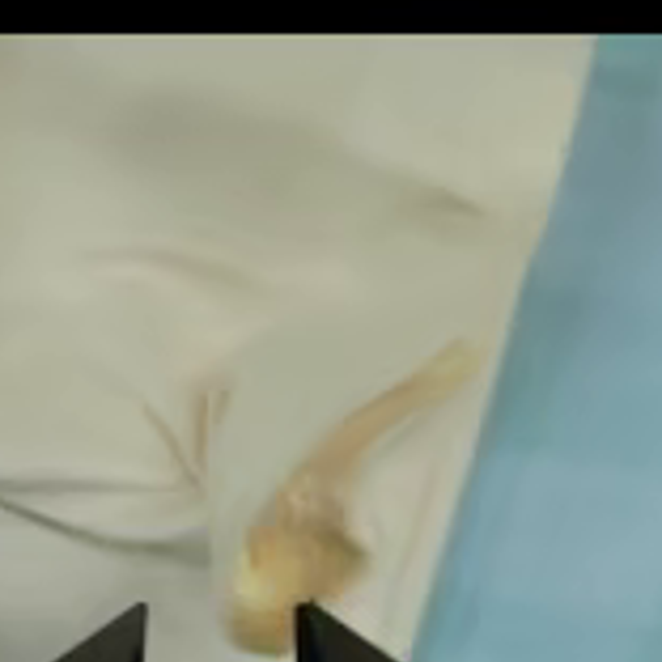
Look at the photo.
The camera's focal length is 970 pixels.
Q1. In terms of distance to the camera, which is greater: the point at [290, 430] or the point at [341, 659]?
A1. The point at [290, 430].

Q2. Please report the distance between the lens and the point at [456, 409]. Measure in centimetres. A rough figure will do.
A2. 23 cm.

Q3. How far is the point at [112, 494] from me, looking through this camera? Measure in centimetres. A rough figure will do.
A3. 24 cm.

Q4. How far is the point at [502, 303] from me, looking through this camera? Measure in centimetres. A rough figure will do.
A4. 22 cm.

